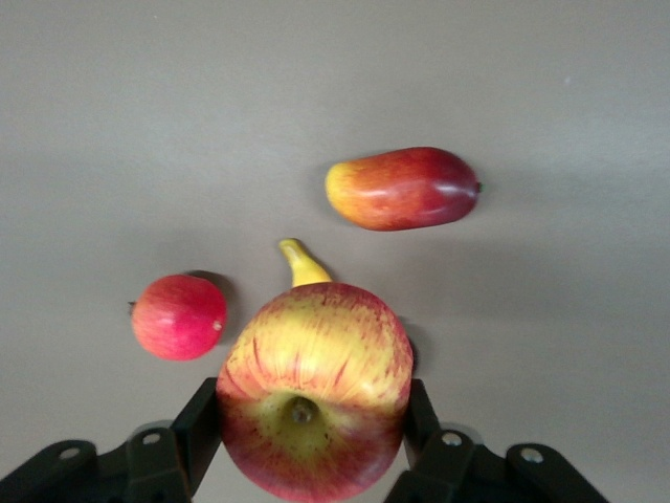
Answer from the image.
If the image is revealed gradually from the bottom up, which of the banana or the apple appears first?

The apple.

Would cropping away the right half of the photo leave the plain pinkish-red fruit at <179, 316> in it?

Yes.

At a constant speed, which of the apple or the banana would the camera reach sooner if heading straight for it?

The apple.

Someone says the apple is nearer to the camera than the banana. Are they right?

Yes.

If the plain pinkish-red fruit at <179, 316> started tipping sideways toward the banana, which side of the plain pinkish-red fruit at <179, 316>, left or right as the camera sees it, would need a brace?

Right.

